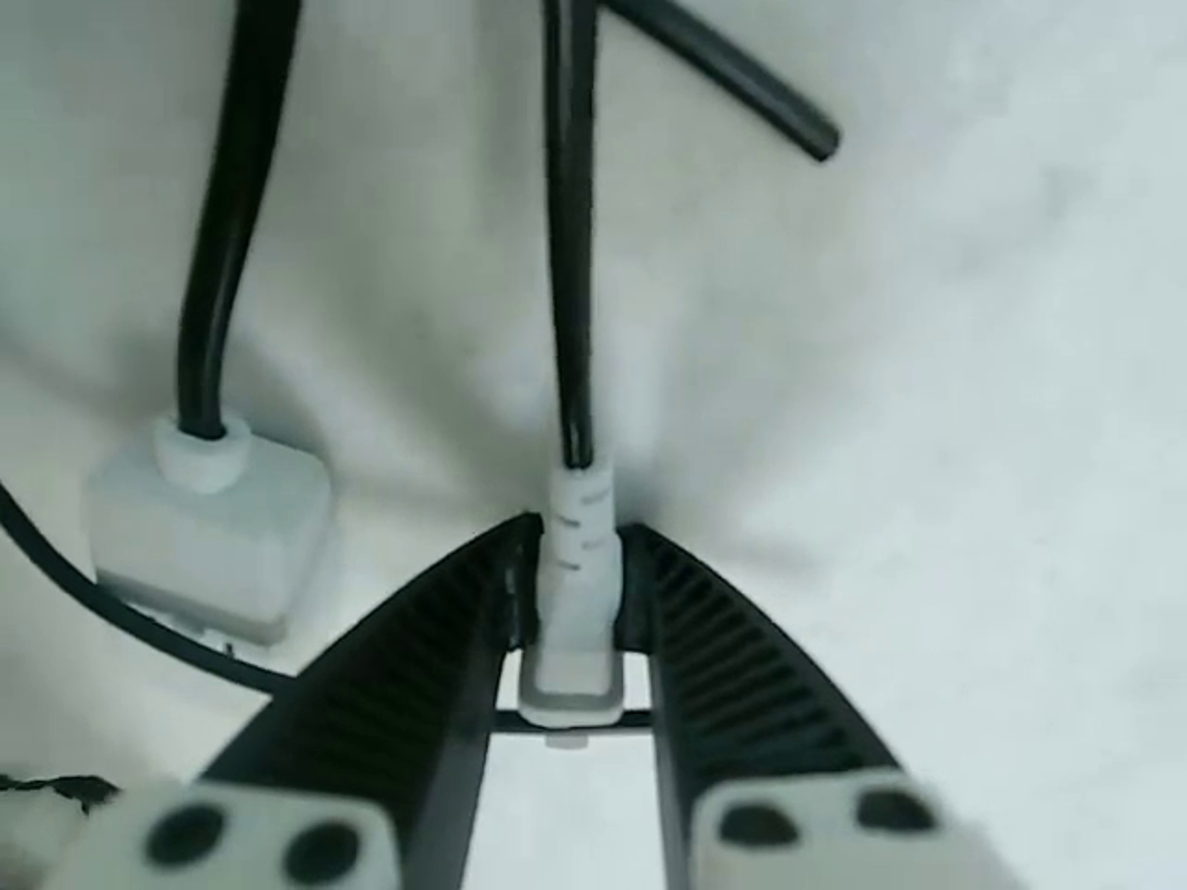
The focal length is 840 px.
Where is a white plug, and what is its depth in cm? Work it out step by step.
Pixel: (208, 529)
Opposite edges: (95, 471), (313, 569)
Span in the image = √((313 − 95)² + (569 − 471)²) = 239 px
Physical span ≈ 3.2 cm
Distance from the camera = focal length × physical span / span in the image = 840 × 3.2 / 239 = 11.2 cm
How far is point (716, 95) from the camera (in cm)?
8.3
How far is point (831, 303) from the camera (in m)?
0.094
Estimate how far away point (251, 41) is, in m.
0.087
